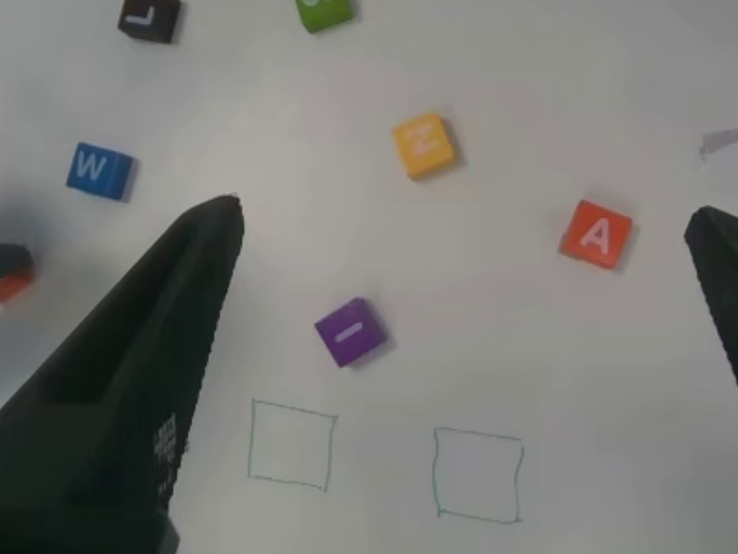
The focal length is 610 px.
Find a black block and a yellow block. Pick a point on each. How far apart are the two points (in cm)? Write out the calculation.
Black block: pixel (150, 13), depth ≈ 37.5 cm
Yellow block: pixel (423, 140), depth ≈ 34.6 cm
Gap across the image ≈ 19.0 cm
Depth gap = 37.5 - 34.6 = 2.9 cm
Total distance = √(gap across the image² + depth gap²) = √(19.0² + 2.9²) = 19.2 cm
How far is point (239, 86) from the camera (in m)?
0.38
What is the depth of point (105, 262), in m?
0.38
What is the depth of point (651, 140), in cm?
34.5
